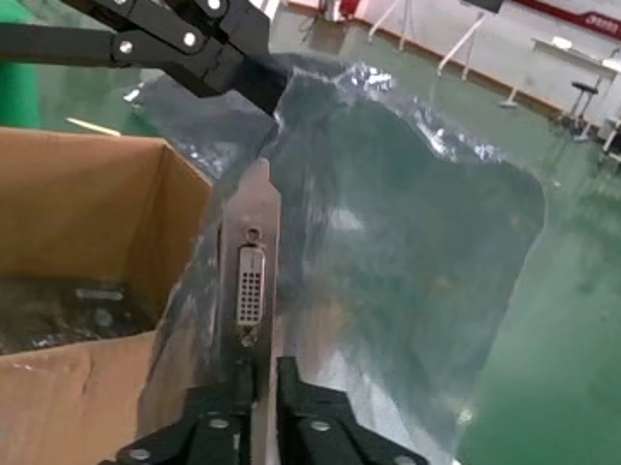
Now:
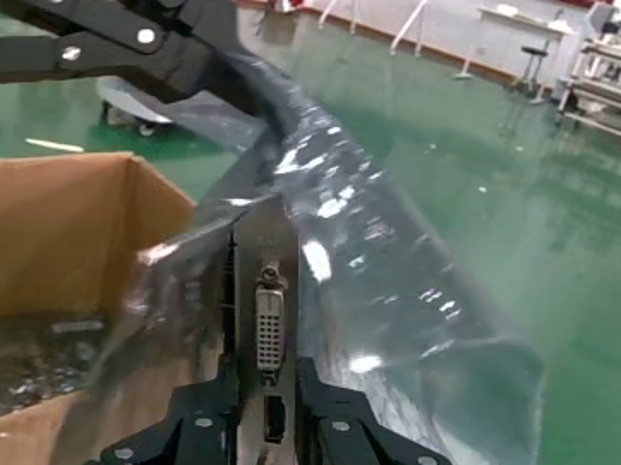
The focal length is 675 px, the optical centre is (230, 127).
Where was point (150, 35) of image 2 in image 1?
[192, 38]
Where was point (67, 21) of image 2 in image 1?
[125, 20]
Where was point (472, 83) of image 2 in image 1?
[517, 112]
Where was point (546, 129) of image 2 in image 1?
[588, 168]
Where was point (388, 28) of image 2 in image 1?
[437, 48]
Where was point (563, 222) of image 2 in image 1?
[594, 264]
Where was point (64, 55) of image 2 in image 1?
[119, 48]
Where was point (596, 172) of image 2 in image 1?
out of view
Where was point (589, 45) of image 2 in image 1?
out of view
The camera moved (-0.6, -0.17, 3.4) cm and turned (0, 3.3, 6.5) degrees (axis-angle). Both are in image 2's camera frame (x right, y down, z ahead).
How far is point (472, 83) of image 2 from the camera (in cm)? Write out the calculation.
Same point in image 1: (517, 112)
Lens distortion: small
Without the rotation = (517, 112) rotated by (0, -3.3, -6.5) degrees = (469, 83)
Shift in x = 469 - 472 = -3 px, too small to triangulate
Estimated depth ≈ 625.2 cm
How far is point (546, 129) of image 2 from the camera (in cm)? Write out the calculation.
Same point in image 1: (588, 168)
Lens distortion: small
Without the rotation = (588, 168) rotated by (0, -3.3, -6.5) degrees = (542, 129)
Shift in x = 542 - 546 = -4 px, too small to triangulate
Estimated depth ≈ 531.5 cm
